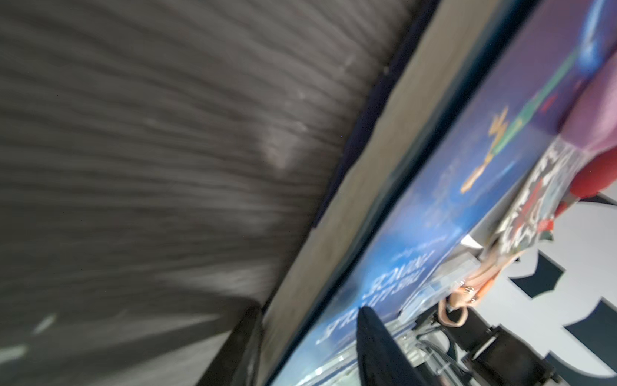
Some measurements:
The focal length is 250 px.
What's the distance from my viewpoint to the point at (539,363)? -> 381mm.
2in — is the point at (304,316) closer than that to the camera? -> No.
